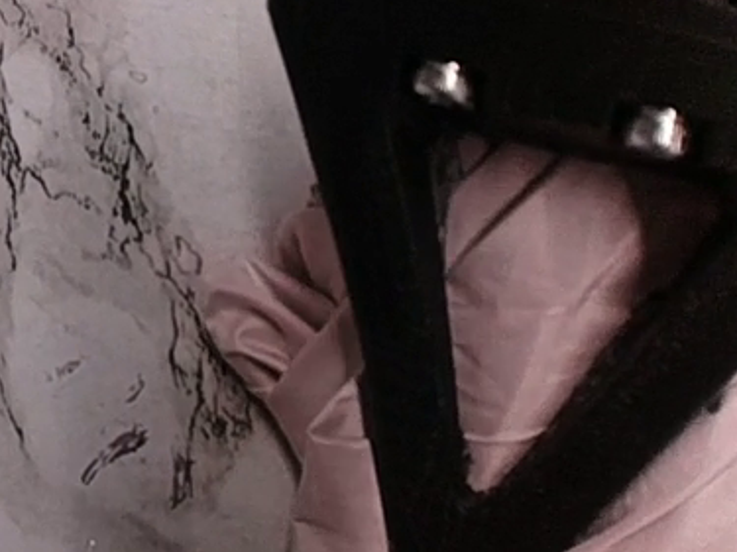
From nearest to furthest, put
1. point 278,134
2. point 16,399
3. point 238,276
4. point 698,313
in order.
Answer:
point 698,313 < point 16,399 < point 238,276 < point 278,134

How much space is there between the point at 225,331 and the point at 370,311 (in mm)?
52

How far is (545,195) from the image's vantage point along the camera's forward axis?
0.214 ft

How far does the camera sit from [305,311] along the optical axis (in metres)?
0.114

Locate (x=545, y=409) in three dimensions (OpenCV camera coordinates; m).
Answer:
(0.018, 0.013, 0.067)

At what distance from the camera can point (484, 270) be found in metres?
0.068

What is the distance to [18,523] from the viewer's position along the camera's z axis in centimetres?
8.2

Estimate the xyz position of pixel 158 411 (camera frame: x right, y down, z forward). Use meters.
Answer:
(-0.033, 0.022, 0.102)

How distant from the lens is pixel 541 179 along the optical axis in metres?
0.065

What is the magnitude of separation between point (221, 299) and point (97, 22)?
65 mm

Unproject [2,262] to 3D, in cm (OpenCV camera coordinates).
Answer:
(-5.7, -0.2, 9.6)

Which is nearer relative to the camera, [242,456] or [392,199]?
[392,199]

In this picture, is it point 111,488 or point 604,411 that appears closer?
point 604,411

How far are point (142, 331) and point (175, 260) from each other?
1.5 centimetres

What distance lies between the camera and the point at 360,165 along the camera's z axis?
6.2 centimetres

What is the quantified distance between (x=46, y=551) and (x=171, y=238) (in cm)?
5.8

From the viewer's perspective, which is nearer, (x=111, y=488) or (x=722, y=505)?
(x=722, y=505)

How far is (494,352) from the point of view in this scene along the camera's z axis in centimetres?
6.8

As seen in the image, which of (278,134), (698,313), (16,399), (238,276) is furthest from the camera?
(278,134)

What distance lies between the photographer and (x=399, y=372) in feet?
0.226

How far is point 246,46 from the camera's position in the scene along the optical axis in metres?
0.148
